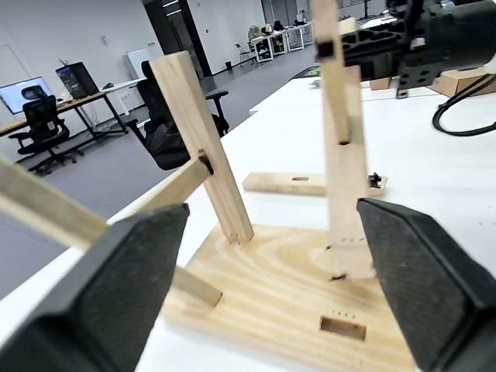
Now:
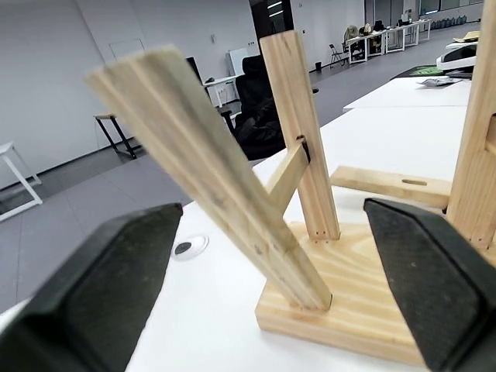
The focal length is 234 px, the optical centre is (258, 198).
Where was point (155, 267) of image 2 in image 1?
on the gripper
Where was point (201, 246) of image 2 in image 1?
hidden
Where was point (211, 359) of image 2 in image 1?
out of view
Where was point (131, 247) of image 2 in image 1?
on the gripper
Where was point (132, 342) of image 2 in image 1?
on the gripper
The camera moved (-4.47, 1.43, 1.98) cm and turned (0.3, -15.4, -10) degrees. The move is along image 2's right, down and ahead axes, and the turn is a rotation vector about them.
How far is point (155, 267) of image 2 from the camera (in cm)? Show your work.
Match in image 1: it moves with the camera, so can't triangulate
Depth ≈ 7.8 cm
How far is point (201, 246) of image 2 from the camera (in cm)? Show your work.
Match in image 1: hidden, so can't triangulate
Depth ≈ 36.3 cm
